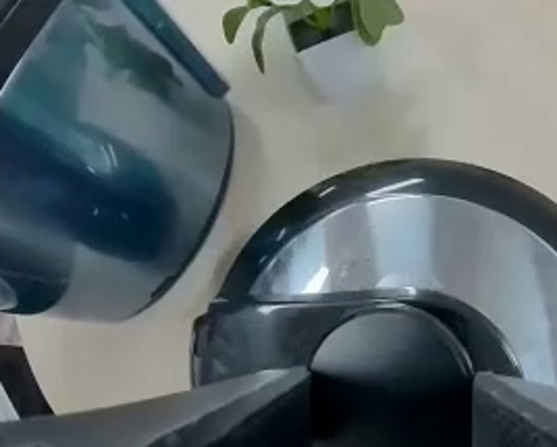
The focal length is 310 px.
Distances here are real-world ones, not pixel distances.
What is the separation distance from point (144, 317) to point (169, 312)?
2.9cm

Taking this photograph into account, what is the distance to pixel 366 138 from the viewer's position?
0.231m

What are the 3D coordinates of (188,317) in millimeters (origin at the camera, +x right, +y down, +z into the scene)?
(-71, 70, 246)

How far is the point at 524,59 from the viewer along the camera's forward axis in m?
0.193

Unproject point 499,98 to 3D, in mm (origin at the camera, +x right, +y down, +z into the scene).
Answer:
(166, -102, 193)

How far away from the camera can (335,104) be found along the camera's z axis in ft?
0.840

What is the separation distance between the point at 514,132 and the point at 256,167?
0.207 m

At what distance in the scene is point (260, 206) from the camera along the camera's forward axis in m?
0.250

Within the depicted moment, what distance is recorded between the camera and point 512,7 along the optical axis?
8.44 inches

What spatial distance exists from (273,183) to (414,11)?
0.228 metres

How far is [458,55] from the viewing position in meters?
0.222

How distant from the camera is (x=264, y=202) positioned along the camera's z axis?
0.818ft

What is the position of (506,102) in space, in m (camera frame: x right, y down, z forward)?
(0.170, -0.098, 0.189)

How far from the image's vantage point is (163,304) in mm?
261

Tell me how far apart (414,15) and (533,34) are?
0.392 feet

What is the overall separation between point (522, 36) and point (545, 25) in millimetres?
32

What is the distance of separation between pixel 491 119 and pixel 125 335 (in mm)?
348

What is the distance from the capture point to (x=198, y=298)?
0.812 ft
